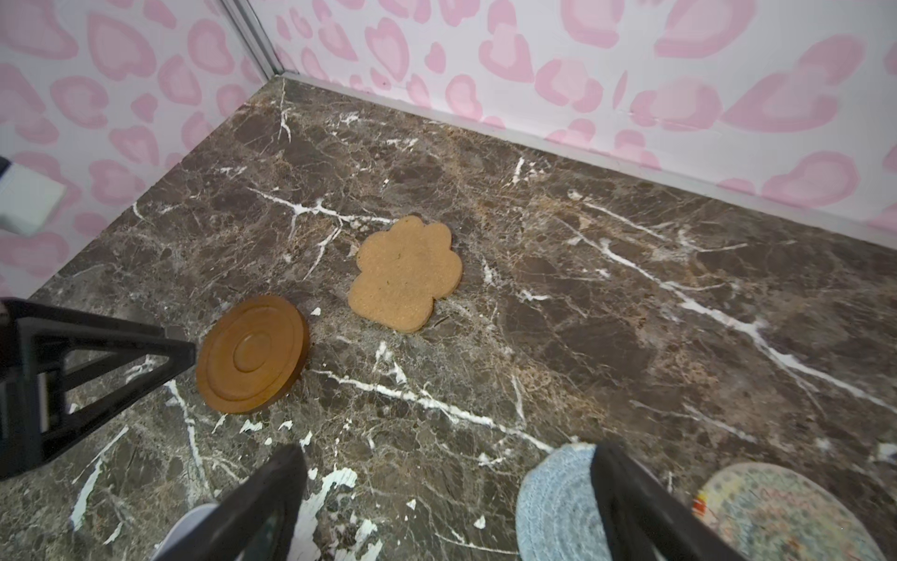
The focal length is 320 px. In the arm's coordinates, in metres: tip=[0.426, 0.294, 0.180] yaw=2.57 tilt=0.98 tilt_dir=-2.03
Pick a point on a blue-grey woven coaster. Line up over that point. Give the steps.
Blue-grey woven coaster: at (558, 505)
Where the gripper would land: (478, 463)
Error right in the picture ~ 0.055 m
Error up in the picture ~ -0.024 m
Picture right, in the arm's axes = (cos(yaw), sin(yaw)) = (cos(2.57), sin(2.57)) = (-0.841, 0.541)
Picture up, in the arm's axes = (-sin(yaw), cos(yaw)) = (-0.541, -0.841)
Move = error right * picture right + error up * picture up = 0.055 * (-0.841, 0.541) + (-0.024) * (-0.541, -0.841) = (-0.033, 0.050) m
Goal = tip + move = (0.426, 0.294) + (-0.033, 0.050) = (0.393, 0.344) m
Length of the move = sqrt((-0.033)**2 + 0.050**2) = 0.060 m
Lined up to begin with (within 0.02 m)? 0.060 >= 0.02, so no
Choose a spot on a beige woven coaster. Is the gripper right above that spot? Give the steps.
Beige woven coaster: at (786, 514)
Where the gripper would land: (478, 463)
Error right in the picture ~ 0.194 m
Error up in the picture ~ -0.028 m
Picture right, in the arm's axes = (cos(yaw), sin(yaw)) = (cos(2.57), sin(2.57)) = (-0.841, 0.541)
Picture up, in the arm's axes = (-sin(yaw), cos(yaw)) = (-0.541, -0.841)
Move = error right * picture right + error up * picture up = 0.194 * (-0.841, 0.541) + (-0.028) * (-0.541, -0.841) = (-0.148, 0.129) m
Goal = tip + move = (0.426, 0.294) + (-0.148, 0.129) = (0.278, 0.423) m
Length of the move = sqrt((-0.148)**2 + 0.129**2) = 0.196 m
Lined up (within 0.02 m)? 0.196 >= 0.02, so no
